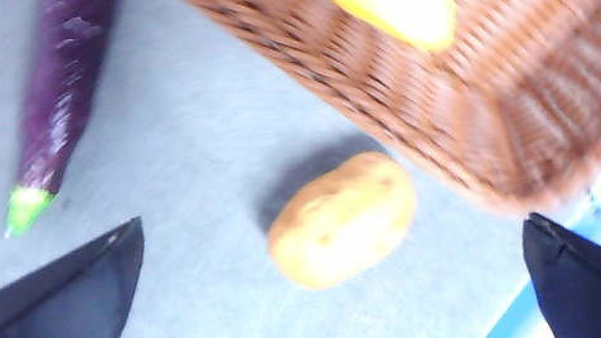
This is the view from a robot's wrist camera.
Picture a shutter sliding down over the image from the top. Which gets covered first: the slim purple eggplant at x=77, y=8 or the potato at x=345, y=220?
Answer:
the slim purple eggplant
A curtain drawn across the picture starting from the left side would cover which first, the potato at x=345, y=220 or the slim purple eggplant at x=77, y=8?
Answer:
the slim purple eggplant
Suppose the potato at x=345, y=220 is to be moved into the slim purple eggplant at x=77, y=8's column of the photo. Is the needed shift toward the right?
Answer:
no
In a NumPy image array indexed as img[row, col] with row 0 at the top, is the row index of the potato at x=345, y=220 smaller than that of the slim purple eggplant at x=77, y=8?
Answer:
no
